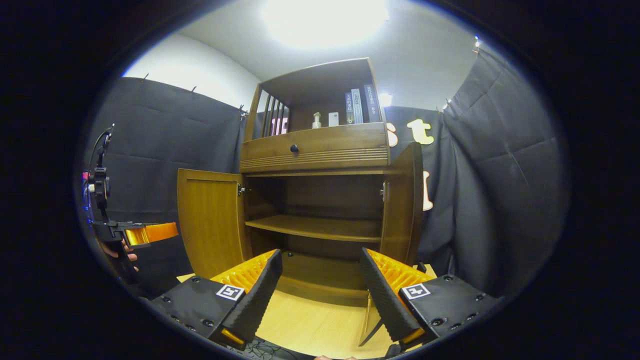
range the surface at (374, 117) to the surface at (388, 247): 49.2 centimetres
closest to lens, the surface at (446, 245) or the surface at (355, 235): The surface at (355, 235)
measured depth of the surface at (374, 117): 52.4 centimetres
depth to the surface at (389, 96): 115.2 centimetres
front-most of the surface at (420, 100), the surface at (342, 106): The surface at (342, 106)
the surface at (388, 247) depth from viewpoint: 30.8 centimetres
